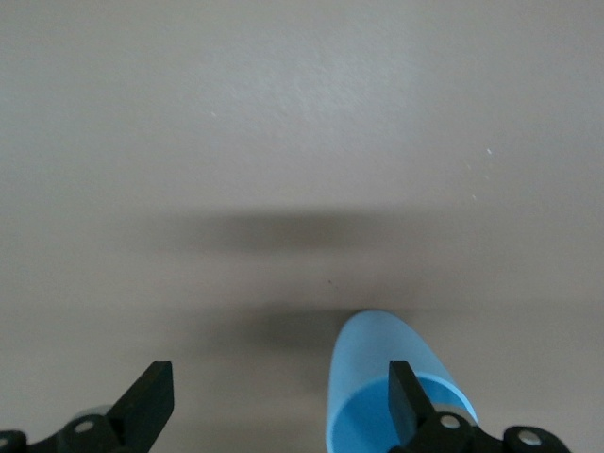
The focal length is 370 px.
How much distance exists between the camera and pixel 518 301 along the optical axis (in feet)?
0.92

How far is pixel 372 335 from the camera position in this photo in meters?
0.24

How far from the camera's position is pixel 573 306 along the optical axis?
281mm

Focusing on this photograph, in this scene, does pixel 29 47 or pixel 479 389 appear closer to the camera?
pixel 29 47

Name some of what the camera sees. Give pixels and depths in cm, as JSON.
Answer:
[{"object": "cup", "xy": [377, 378], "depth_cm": 18.2}]

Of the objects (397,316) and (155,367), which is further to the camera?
(397,316)

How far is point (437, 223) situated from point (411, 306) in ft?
0.22

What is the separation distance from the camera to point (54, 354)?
0.967ft

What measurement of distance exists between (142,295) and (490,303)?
0.27 m

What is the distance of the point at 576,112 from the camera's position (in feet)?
0.81

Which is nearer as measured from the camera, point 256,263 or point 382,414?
point 382,414

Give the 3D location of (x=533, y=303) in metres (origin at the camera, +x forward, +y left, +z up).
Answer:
(0.281, -0.177, -0.056)

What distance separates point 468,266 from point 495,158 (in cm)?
8.1

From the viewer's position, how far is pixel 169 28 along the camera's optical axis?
23.8cm

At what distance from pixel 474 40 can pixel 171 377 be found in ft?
0.87

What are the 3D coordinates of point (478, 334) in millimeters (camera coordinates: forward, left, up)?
(287, -138, -82)

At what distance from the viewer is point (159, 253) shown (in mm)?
274

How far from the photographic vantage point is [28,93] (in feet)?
0.81
